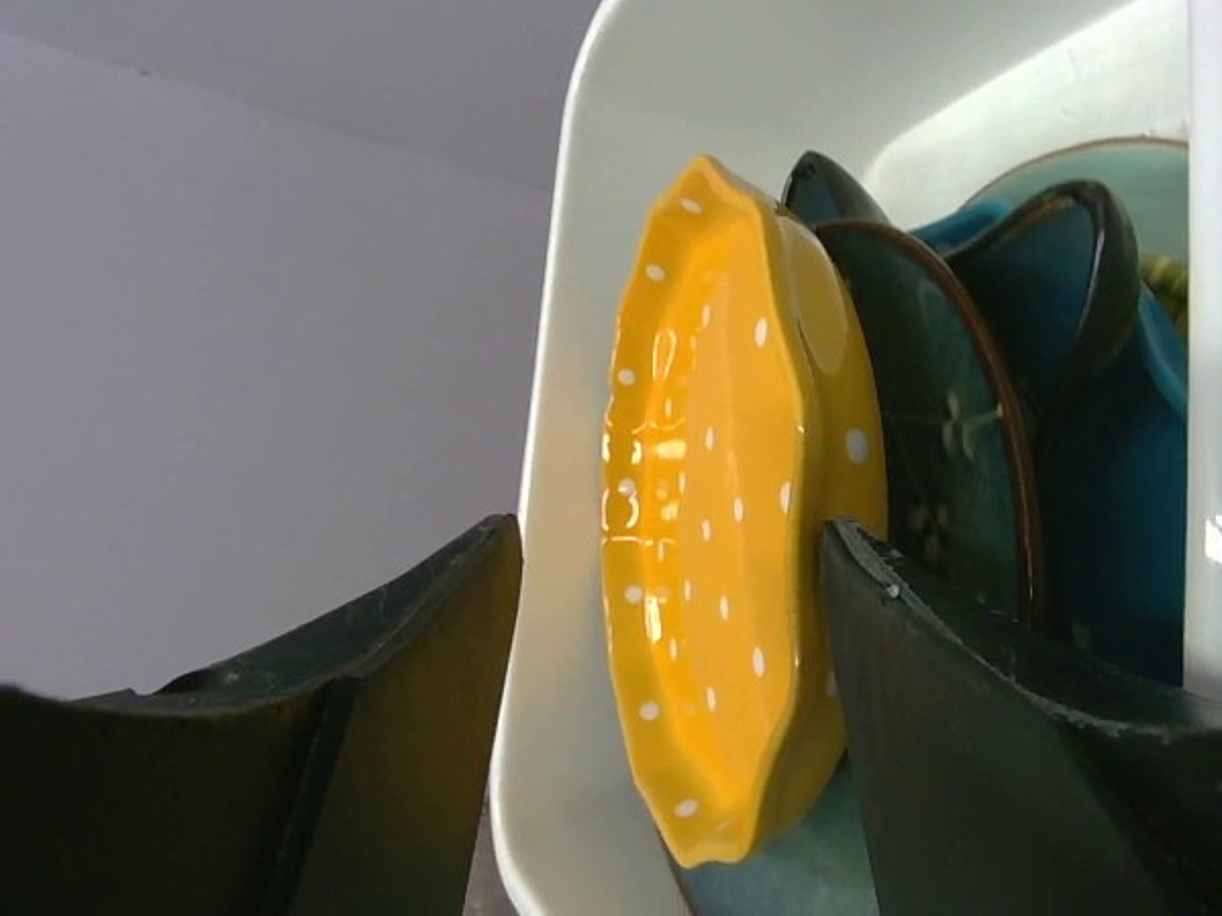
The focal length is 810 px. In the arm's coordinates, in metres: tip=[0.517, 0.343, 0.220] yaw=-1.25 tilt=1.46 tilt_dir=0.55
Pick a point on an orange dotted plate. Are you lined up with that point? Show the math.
Orange dotted plate: at (778, 374)
Spot straight below the gripper: (774, 553)
Error right in the image ≈ 0.011 m
Error up in the image ≈ 0.033 m
Image right, in the arm's axes = (cos(yaw), sin(yaw)) = (cos(-1.25), sin(-1.25)) = (0.315, -0.949)
Image up, in the arm's axes = (-sin(yaw), cos(yaw)) = (0.949, 0.315)
Move = error right · image right + error up · image up = 0.011 · (0.315, -0.949) + 0.033 · (0.949, 0.315) = (0.035, 0.000) m
Target = tip + move = (0.517, 0.343) + (0.035, 0.000) = (0.552, 0.343) m
Distance to move = √(0.035² + 0.000²) = 0.035 m
Lined up (within 0.02 m)? 0.035 ≥ 0.02, so no
